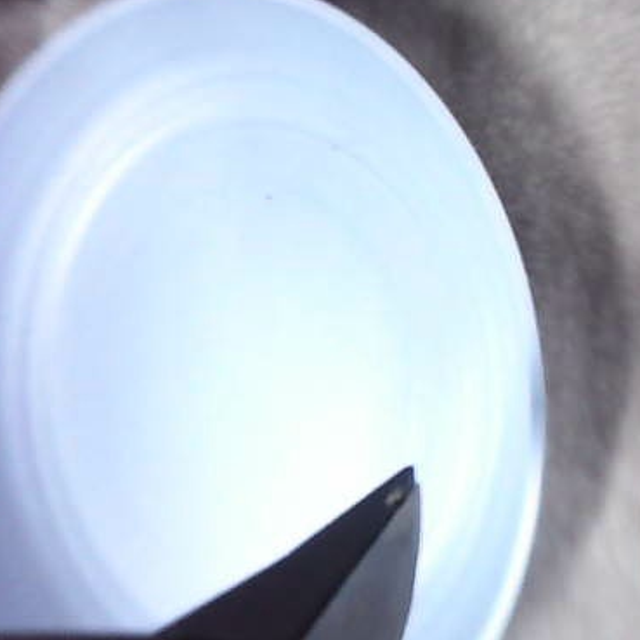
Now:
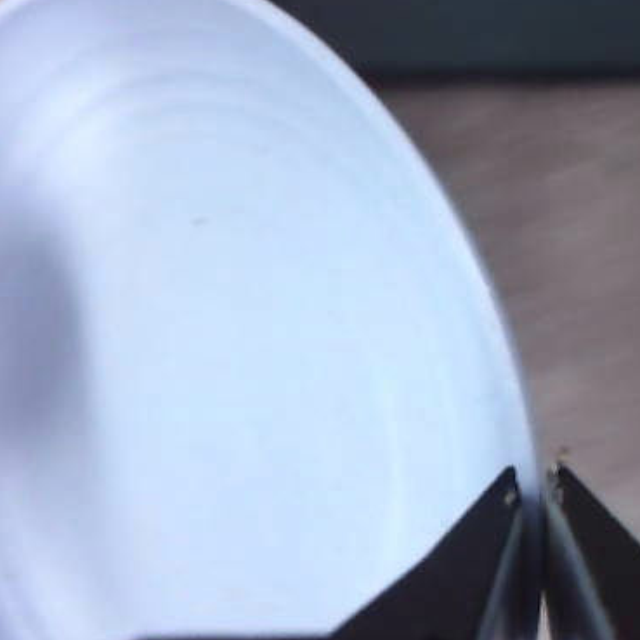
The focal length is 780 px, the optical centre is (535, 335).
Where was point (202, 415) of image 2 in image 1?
out of view
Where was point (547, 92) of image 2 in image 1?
out of view
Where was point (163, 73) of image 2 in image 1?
out of view
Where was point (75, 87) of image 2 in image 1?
out of view
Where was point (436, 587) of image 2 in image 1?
on the gripper
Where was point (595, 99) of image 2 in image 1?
out of view
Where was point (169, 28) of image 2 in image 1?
out of view
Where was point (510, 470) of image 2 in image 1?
on the gripper
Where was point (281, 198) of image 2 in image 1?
out of view
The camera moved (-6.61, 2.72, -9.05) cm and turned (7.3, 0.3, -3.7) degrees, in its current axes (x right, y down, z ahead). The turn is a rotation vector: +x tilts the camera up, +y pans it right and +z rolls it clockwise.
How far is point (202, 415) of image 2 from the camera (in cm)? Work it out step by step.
In image 1: out of view, so can't triangulate
Depth ≈ 18.4 cm
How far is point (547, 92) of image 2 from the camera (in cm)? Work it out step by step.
In image 1: out of view, so can't triangulate
Depth ≈ 31.1 cm
